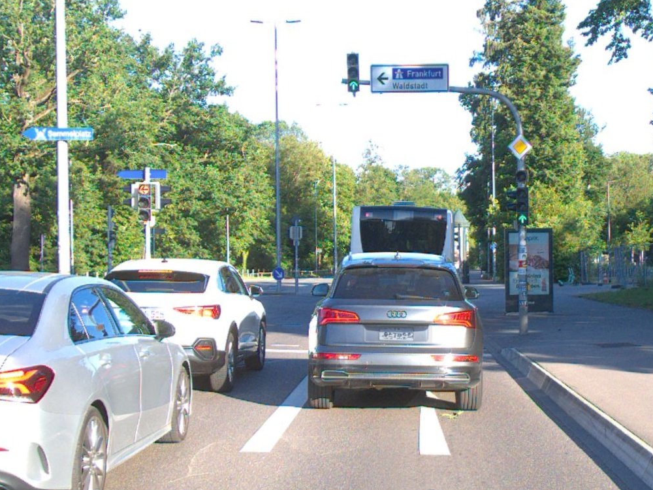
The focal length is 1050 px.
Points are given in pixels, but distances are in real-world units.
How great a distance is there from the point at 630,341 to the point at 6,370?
567 inches

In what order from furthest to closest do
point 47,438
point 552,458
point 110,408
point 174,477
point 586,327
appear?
point 586,327, point 552,458, point 174,477, point 110,408, point 47,438

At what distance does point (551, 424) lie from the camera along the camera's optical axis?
10.2 m

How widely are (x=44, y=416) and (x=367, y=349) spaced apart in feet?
16.0

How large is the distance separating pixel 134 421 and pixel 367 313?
10.9 ft

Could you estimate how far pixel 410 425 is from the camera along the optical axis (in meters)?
10.1

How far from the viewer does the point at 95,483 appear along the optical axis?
255 inches

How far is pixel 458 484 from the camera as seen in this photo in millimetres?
7352

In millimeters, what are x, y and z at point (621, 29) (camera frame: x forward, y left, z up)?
(29086, -8285, 5770)

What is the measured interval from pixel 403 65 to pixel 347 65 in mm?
1252

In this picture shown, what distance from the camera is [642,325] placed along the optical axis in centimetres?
2315

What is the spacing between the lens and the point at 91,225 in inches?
3138

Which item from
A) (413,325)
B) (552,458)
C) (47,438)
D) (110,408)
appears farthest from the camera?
(413,325)

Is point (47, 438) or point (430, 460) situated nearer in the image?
point (47, 438)

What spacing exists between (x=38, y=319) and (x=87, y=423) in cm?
65

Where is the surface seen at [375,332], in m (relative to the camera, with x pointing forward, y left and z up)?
(10.41, -0.49, -0.82)

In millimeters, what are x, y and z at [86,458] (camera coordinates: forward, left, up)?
(6378, 1410, -1202)

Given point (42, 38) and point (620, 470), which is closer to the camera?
point (620, 470)

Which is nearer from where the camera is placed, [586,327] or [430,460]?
[430,460]

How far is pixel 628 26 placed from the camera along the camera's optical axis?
95.8 feet

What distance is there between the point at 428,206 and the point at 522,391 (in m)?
12.2

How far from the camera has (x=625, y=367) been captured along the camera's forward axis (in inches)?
539

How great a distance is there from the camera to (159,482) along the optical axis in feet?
24.4
